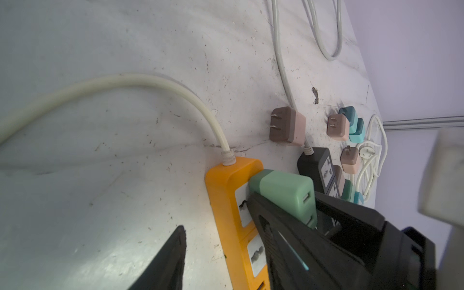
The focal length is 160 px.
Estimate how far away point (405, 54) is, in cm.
47.0
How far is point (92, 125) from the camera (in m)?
0.10
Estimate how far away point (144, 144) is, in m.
0.12
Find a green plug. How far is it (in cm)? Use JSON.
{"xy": [287, 188], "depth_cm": 11.6}
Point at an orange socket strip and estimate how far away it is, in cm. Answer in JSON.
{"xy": [226, 179], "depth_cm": 13.2}
